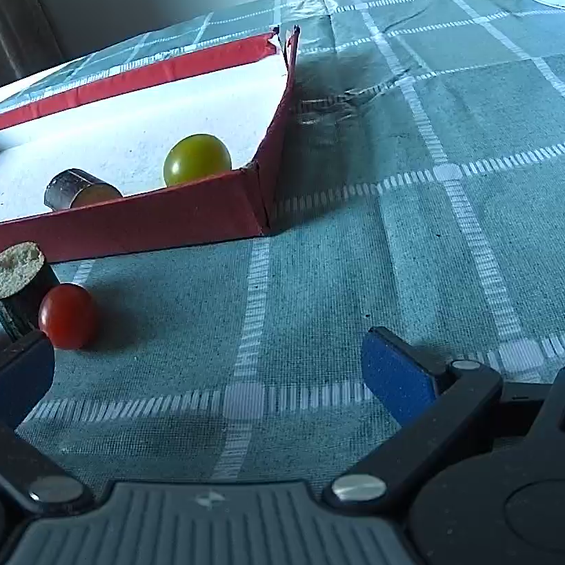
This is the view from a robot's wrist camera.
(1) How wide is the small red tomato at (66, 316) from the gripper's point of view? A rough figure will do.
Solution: Somewhere near 24 mm.
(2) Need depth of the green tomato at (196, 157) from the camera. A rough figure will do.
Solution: It's roughly 248 mm from the lens.
